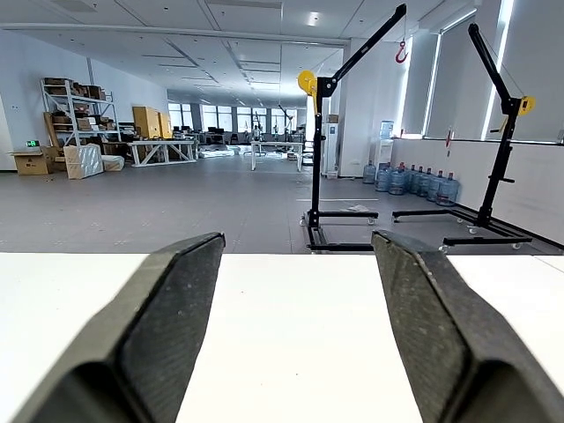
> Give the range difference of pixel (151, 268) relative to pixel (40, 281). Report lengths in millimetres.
-325 millimeters.
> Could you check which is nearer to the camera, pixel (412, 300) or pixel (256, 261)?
Pixel (412, 300).
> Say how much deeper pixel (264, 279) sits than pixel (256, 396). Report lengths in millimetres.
182 millimeters.
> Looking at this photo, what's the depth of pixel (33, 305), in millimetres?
342 millimeters.
